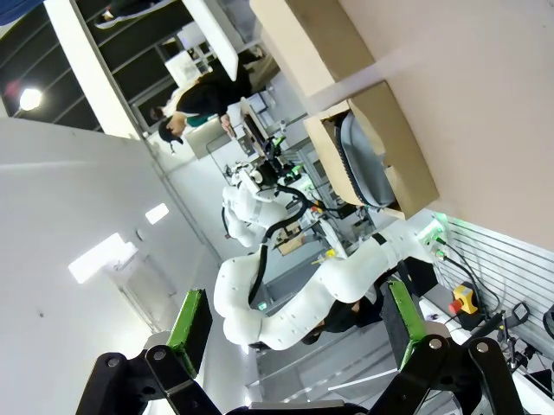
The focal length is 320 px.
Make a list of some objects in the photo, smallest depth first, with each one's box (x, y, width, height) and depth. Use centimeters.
brown cardboard box: [250, 0, 125, 97]; 45.8 cm
brown cardboard box: [305, 81, 134, 138]; 49.3 cm
gray plastic object: [339, 112, 57, 97]; 59.3 cm

